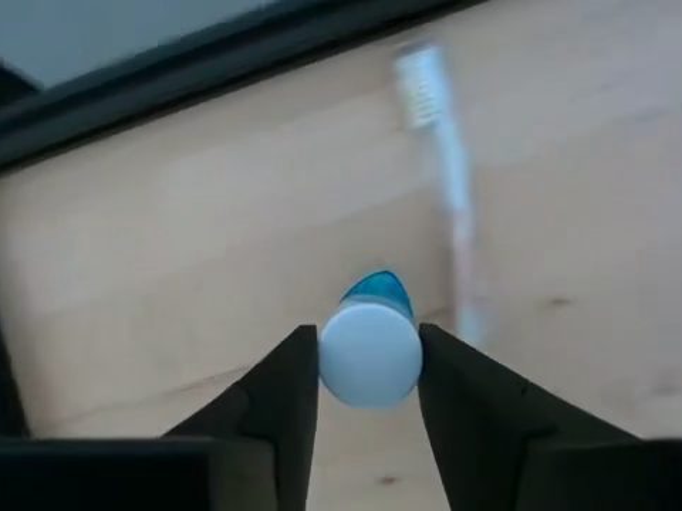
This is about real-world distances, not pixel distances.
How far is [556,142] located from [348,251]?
0.296 feet

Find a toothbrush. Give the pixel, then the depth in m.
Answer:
(445,185), 0.181 m

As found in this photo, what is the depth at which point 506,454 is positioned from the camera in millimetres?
63

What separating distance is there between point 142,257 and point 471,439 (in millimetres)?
155

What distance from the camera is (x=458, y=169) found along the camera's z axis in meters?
0.181

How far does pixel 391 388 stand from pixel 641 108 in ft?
0.514

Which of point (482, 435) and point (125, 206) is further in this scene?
point (125, 206)

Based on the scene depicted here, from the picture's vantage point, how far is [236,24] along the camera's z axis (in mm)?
174

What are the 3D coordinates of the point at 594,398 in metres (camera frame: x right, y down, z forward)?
(0.095, 0.054, 0.176)

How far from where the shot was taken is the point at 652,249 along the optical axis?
0.177 meters

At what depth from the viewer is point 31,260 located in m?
0.189

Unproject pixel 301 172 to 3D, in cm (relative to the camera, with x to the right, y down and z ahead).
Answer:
(-1.6, -3.3, 18.5)

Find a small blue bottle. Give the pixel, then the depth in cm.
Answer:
(370, 348), 9.7 cm

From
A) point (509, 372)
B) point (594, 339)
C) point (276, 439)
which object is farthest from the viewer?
point (594, 339)

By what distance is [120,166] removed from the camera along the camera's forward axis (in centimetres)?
18.9

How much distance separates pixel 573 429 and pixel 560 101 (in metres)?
0.155

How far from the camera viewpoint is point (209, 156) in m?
0.187

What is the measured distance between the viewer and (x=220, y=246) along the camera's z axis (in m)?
0.185

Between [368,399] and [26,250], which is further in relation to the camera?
[26,250]
